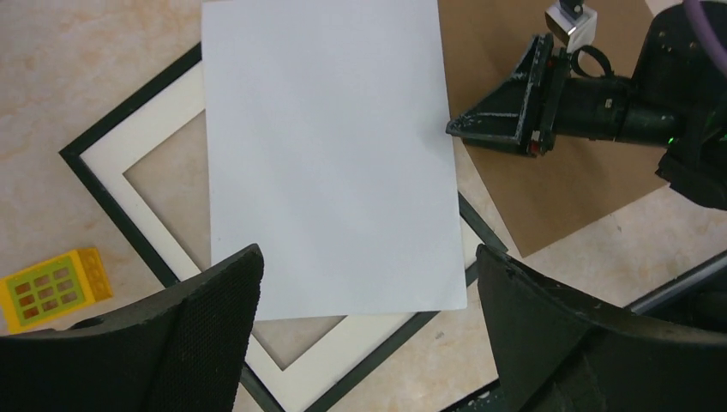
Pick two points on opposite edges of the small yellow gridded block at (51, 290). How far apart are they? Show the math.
Actual size: about 6.2 cm
Endpoints: (41, 263), (62, 315)
Size in pixels = sqrt((62 - 41)^2 + (315 - 263)^2) = 56 px
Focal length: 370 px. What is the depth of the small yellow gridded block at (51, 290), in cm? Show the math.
Depth = focal length * actual size / size in pixels = 370 * 6.2 / 56 = 41.0 cm
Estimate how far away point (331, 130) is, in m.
0.460
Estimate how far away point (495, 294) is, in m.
0.124
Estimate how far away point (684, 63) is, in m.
0.263
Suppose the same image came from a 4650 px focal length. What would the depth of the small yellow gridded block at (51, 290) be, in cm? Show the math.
Depth = focal length * actual size / size in pixels = 4650 * 6.2 / 56 = 514.8 cm
